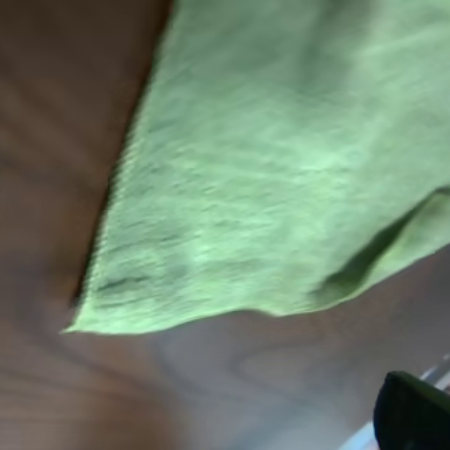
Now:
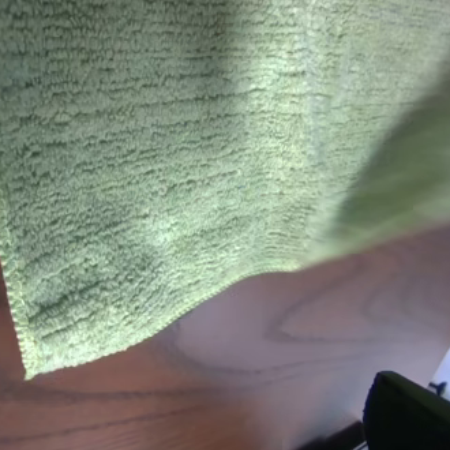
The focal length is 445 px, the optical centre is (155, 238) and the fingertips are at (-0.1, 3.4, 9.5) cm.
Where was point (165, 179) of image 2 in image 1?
[222, 214]
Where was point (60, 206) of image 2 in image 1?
[150, 212]
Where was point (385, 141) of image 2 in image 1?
[380, 236]
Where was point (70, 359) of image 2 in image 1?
[106, 327]
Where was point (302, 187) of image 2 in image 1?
[311, 253]
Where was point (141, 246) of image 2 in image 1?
[186, 258]
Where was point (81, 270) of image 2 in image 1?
[142, 263]
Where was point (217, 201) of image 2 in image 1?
[249, 242]
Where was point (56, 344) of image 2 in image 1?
[106, 313]
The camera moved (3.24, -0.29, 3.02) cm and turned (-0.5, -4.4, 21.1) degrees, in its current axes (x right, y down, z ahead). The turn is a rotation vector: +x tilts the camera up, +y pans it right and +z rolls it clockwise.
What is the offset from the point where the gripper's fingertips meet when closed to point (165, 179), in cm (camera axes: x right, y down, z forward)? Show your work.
In image 1: (222, 214)
Lens distortion: small
With the camera's turn undone = (222, 214) rotated by (0.5, 4.4, -21.1) degrees = (243, 181)
Disparity in x = 243 - 165 = 78 px
Pixels from centre = 243 - 155 = 88 px
Depth = (focal length * move right - pixels from centre * move ahead) / disparity = (445 * 3.24 - 88 * 3.02) / 78 = (1441.8 - 265.76) / 78 = 1176.04 / 78 = 15.1 cm
Right of the camera = (x - centre x) * depth / focal length = (165 - 155) * 15.1 / 445 = 0.3 cm
Down from the camera = (y - centre y) * depth / focal length = (179 - 238) * 15.1 / 445 = -2.0 cm
Offset = (right, down, depth) - fingertips = (0.3, -2.0, 15.1) - (-0.1, 3.4, 9.5) = (0.4, -5.4, 5.6) cm
Between the fingers? no
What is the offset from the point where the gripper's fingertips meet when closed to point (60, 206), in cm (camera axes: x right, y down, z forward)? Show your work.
In image 1: (150, 212)
Lens distortion: small
With the camera's turn undone = (150, 212) rotated by (0.5, 4.4, -21.1) degrees = (174, 205)
Disparity in x = 174 - 60 = 114 px
Pixels from centre = 174 - 155 = 19 px
Depth = (focal length * move right - pixels from centre * move ahead) / disparity = (445 * 3.24 - 19 * 3.02) / 114 = (1441.8 - 57.38) / 114 = 1384.42 / 114 = 12.1 cm
Right of the camera = (x - centre x) * depth / focal length = (60 - 155) * 12.1 / 445 = -2.6 cm
Down from the camera = (y - centre y) * depth / focal length = (206 - 238) * 12.1 / 445 = -0.9 cm
Offset = (right, down, depth) - fingertips = (-2.6, -0.9, 12.1) - (-0.1, 3.4, 9.5) = (-2.5, -4.3, 2.6) cm
Between the fingers? no
